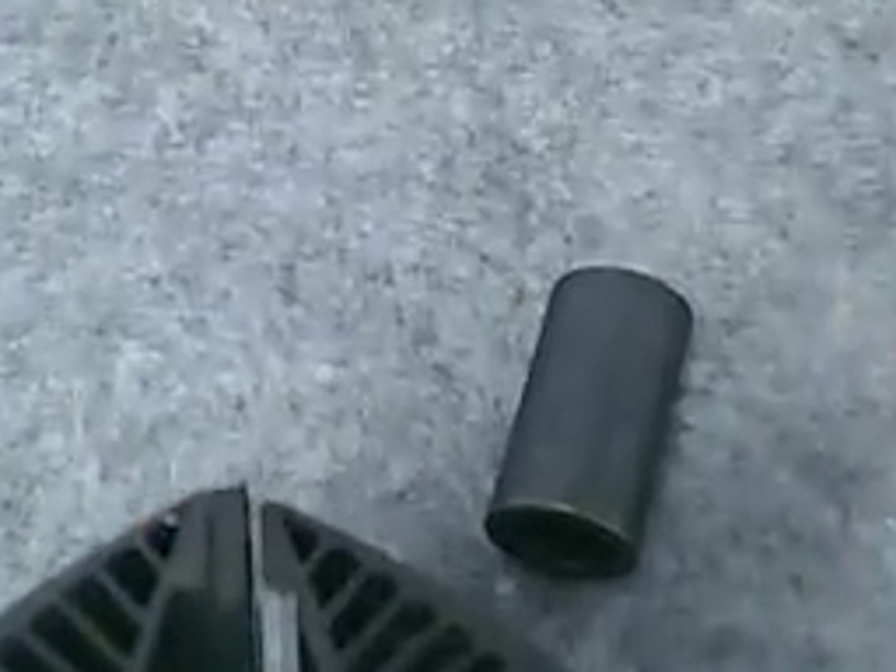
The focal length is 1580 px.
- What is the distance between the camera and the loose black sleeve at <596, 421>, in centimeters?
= 18.1
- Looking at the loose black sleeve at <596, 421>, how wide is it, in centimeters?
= 1.7
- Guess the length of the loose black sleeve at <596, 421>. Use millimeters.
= 38
